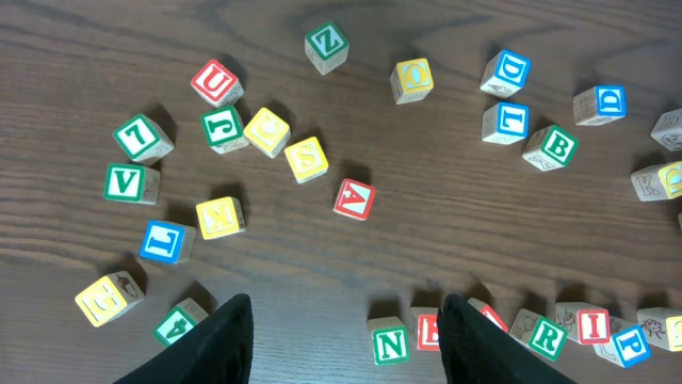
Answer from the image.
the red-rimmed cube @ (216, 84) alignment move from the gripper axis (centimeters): left 10.9 and up 2.4
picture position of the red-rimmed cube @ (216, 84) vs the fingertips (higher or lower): higher
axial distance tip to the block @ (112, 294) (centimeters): 13.9
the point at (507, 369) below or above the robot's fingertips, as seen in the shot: below
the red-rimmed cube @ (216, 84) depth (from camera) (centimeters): 29.8
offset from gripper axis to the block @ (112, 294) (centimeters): left 18.4 and down 12.2
